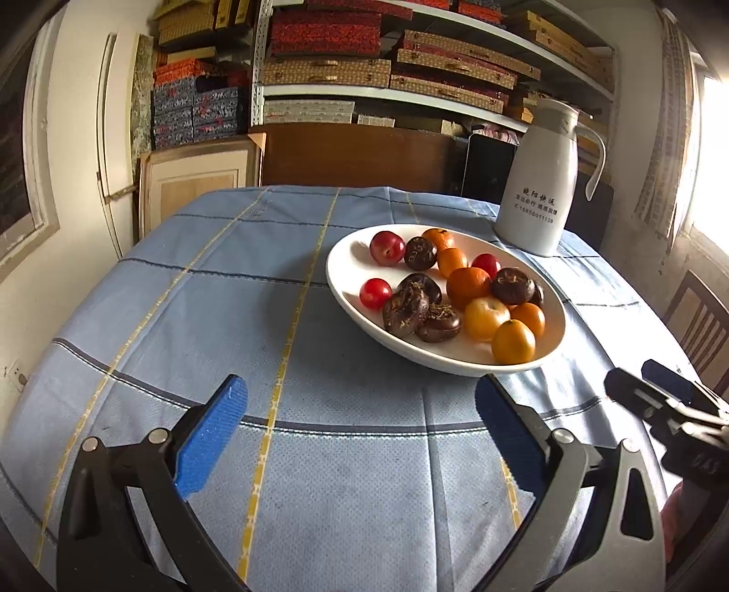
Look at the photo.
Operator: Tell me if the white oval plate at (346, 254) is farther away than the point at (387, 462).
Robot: Yes
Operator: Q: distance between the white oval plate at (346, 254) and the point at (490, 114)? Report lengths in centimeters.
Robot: 120.4cm
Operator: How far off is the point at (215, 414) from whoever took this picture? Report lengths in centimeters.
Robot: 8.1cm
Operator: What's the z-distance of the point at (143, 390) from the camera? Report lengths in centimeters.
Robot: 16.3cm
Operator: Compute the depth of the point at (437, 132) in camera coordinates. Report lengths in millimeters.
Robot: 1060mm
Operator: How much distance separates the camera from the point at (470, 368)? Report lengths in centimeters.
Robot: 17.0cm
